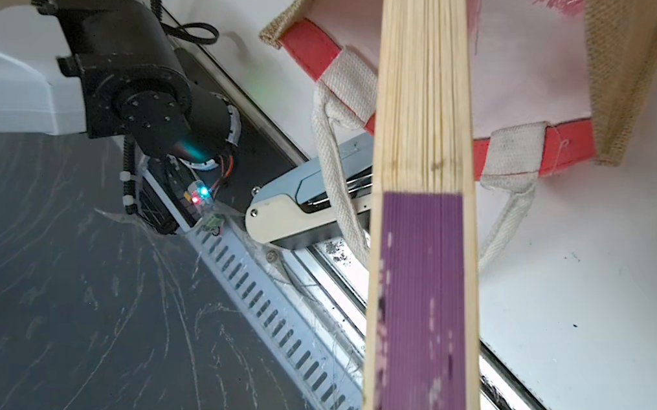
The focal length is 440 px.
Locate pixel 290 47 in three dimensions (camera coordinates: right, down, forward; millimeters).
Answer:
(-20, -91, 277)

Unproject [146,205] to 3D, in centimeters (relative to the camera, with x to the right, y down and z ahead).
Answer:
(-16.8, 0.0, 46.0)

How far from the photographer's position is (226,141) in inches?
16.53

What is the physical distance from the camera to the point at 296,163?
41.4 cm

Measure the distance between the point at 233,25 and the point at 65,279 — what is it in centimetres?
30.0

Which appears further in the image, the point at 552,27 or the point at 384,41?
the point at 552,27

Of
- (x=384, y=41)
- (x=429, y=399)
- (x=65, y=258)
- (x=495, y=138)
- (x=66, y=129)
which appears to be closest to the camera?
(x=429, y=399)

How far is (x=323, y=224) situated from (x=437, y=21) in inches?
9.21

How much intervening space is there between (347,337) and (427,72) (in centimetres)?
27.7

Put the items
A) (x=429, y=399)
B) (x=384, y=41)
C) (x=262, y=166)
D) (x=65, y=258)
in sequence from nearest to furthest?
(x=429, y=399) → (x=384, y=41) → (x=262, y=166) → (x=65, y=258)

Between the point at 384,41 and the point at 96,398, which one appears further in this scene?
the point at 96,398

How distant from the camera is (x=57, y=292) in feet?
1.662

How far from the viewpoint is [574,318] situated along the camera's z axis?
0.947 ft

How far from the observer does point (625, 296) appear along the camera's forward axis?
27.6cm

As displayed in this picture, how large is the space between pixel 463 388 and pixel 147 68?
295mm

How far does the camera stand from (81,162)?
529 millimetres

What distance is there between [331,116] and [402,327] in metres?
0.198

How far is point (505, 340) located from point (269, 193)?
0.217 metres

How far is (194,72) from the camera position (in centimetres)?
47.2

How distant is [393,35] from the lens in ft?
0.415

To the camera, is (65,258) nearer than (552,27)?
No

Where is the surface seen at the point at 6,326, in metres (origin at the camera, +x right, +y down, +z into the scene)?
(-0.329, 0.120, 0.528)

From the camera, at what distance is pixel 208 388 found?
408 millimetres
